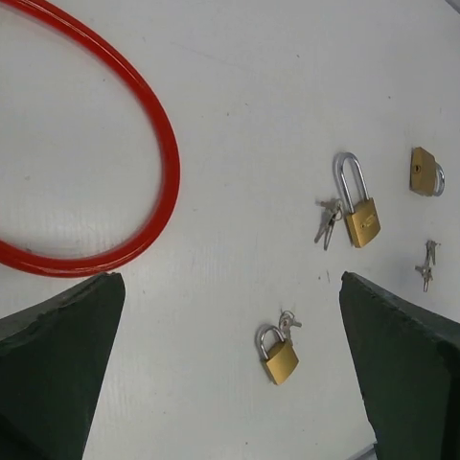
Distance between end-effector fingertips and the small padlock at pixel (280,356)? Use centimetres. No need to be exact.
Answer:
Approximately 26 cm.
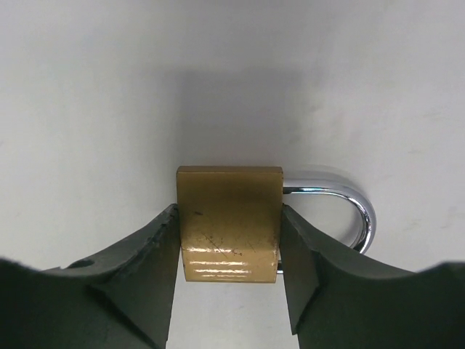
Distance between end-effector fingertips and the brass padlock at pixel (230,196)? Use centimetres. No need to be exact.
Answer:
Approximately 2 cm.
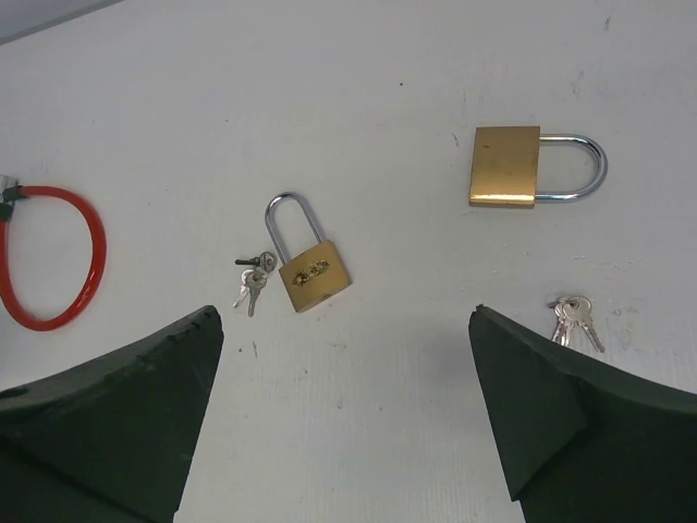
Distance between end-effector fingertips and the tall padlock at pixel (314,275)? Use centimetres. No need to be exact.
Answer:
Approximately 23 cm.
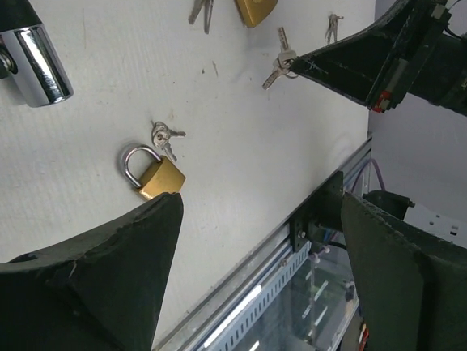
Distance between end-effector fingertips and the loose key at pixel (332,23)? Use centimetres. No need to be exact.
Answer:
Approximately 42 cm.
